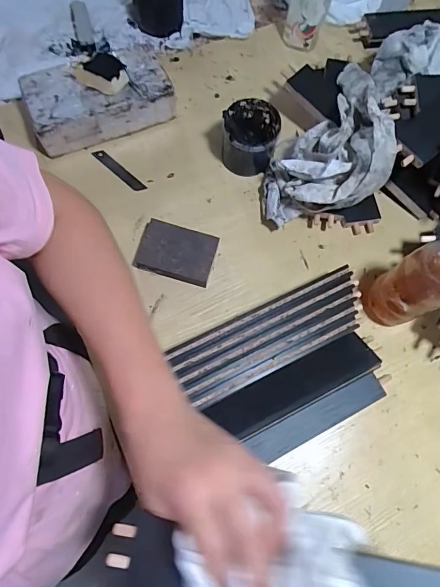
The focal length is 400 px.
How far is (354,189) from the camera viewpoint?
49.7cm

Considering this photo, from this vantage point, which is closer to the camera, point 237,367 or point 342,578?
point 342,578

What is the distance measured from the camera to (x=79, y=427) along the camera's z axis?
0.398 meters

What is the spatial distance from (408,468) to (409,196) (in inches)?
14.41

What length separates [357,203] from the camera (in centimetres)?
54.1

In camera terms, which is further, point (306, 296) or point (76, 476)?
point (306, 296)

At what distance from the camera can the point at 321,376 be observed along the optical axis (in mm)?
477

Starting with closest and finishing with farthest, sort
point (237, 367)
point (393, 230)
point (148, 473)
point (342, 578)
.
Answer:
point (342, 578) < point (148, 473) < point (237, 367) < point (393, 230)

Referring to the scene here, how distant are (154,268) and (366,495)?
38.5 centimetres

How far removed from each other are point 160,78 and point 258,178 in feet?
0.635

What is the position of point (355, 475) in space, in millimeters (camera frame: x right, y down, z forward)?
(165, 221, 484)

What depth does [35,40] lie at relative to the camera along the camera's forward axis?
0.663 metres

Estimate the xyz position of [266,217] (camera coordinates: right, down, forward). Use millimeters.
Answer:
(65, -106, 555)

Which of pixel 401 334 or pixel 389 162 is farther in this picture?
pixel 401 334

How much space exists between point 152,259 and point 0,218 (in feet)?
0.811

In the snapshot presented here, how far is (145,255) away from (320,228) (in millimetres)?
252

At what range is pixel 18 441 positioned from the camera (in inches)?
11.29

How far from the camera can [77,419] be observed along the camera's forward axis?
39.9 centimetres

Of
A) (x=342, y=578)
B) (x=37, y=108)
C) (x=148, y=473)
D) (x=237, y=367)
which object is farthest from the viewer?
(x=37, y=108)

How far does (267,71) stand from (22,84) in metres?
0.365

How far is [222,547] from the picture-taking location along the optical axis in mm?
256

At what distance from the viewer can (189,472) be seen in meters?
0.265

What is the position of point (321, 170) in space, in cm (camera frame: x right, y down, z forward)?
(13.0, -15.9, 51.3)
